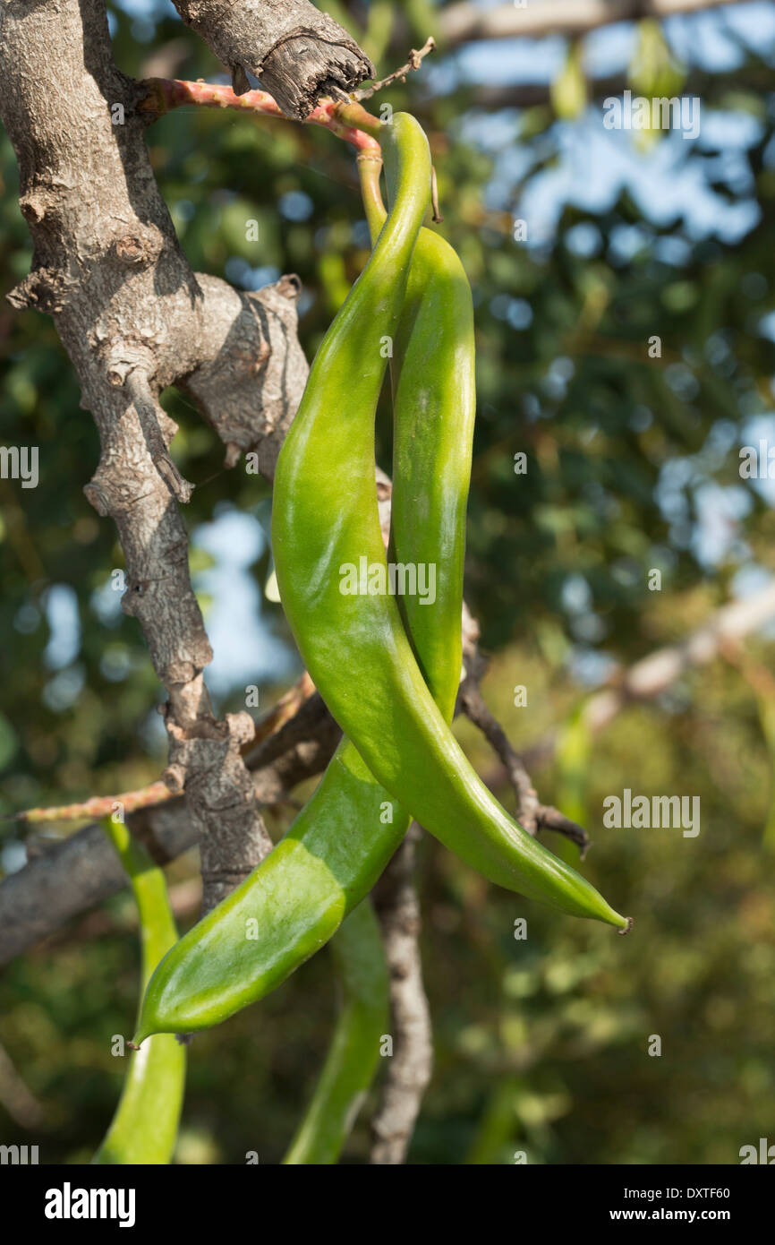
**Question:** How far into the scene is the small twig at (x=404, y=1008), counting from the camera? No need to be exact. Reply in plain English.
**Answer:** Roughly 0.35 metres from the viewpoint.

**Question:** Estimate how far the small twig at (x=404, y=1008) lies from the dried twig at (x=515, y=768) in the physical scene. No need to be exact. Reply in plain English.
**Answer:** Best guess: 0.10 metres.

**Question:** How far does the dried twig at (x=515, y=768) lie from the point of view of this shot? No need to be exact. Reply in plain English.
**Answer:** Depth: 0.27 metres.

